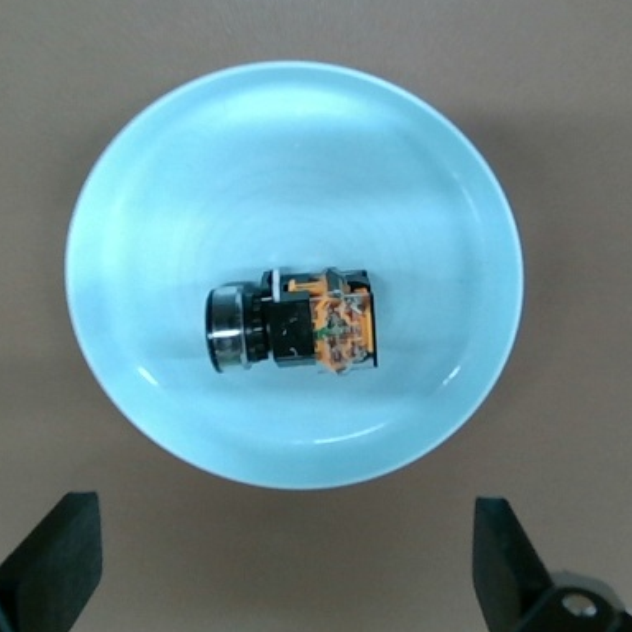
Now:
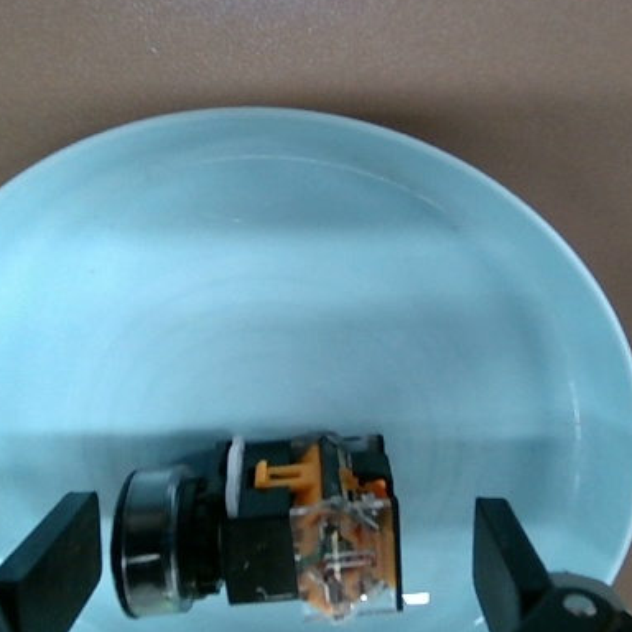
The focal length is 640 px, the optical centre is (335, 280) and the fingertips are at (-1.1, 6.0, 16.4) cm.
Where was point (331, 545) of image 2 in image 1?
[334, 322]
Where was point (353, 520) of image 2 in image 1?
[346, 306]
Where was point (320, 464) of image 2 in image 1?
[327, 281]
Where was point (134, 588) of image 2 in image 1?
[220, 352]
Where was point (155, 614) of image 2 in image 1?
[232, 370]
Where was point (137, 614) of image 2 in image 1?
[222, 370]
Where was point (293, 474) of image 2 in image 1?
[311, 286]
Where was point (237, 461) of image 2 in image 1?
[277, 277]
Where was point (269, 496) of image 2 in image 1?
[297, 294]
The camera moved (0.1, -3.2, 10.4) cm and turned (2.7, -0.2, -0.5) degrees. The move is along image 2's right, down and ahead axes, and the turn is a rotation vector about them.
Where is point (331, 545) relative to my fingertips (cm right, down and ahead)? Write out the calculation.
In image 1: (334, 322)
Lens distortion: small
With the camera's turn undone = (334, 322) rotated by (-2.7, 0.2, 0.5) degrees = (336, 352)
Parallax in y = 352 - 545 = -193 px
Pixels from centre = 352 - 280 = 72 px
Depth = (focal length * move down - pixels from centre * move ahead) / parallax = (640 * (-3.2) - 72 * 10.4) / (-193) = (-2048 - 748.8) / (-193) = -2796.8 / (-193) = 14.5 cm
Right of the camera = (x - centre x) * depth / focal length = (331 - 335) * 14.5 / 640 = -0.1 cm
Down from the camera = (y - centre y) * depth / focal length = (545 - 280) * 14.5 / 640 = 6.0 cm
Offset = (right, down, depth) - fingertips = (-0.1, 6.0, 14.5) - (-1.1, 6.0, 16.4) = (1.0, 0.0, -1.9) cm
Would the fingertips close on that exact spot? yes
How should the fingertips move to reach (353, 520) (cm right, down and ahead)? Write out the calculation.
In image 1: (346, 306)
Lens distortion: small
With the camera's turn undone = (346, 306) rotated by (-2.7, 0.2, 0.5) degrees = (348, 336)
Parallax in y = 336 - 520 = -184 px
Pixels from centre = 336 - 280 = 56 px
Depth = (focal length * move down - pixels from centre * move ahead) / parallax = (640 * (-3.2) - 56 * 10.4) / (-184) = (-2048 - 582.4) / (-184) = -2630.4 / (-184) = 14.3 cm
Right of the camera = (x - centre x) * depth / focal length = (353 - 335) * 14.3 / 640 = 0.4 cm
Down from the camera = (y - centre y) * depth / focal length = (520 - 280) * 14.3 / 640 = 5.4 cm
Offset = (right, down, depth) - fingertips = (0.4, 5.4, 14.3) - (-1.1, 6.0, 16.4) = (1.5, -0.6, -2.1) cm
Would the fingertips close on that exact spot? yes
